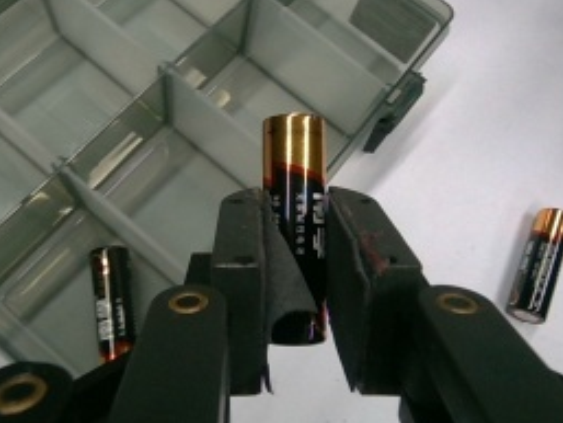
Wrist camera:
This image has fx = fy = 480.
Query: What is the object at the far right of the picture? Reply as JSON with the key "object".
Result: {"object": "battery"}
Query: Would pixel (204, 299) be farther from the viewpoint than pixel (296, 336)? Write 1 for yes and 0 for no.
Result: 0
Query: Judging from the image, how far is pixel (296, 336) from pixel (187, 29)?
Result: Around 271 mm
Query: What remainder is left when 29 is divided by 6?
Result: Dividing 29 by 6 leaves a remainder of 5.
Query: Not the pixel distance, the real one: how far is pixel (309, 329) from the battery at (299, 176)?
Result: Around 42 mm
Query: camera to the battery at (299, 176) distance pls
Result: Around 123 mm
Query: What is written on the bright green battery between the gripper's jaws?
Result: That battery is black and gold, not green.
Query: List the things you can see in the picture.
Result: Batteries, a clear divided box, gripper jaws, a white surface.
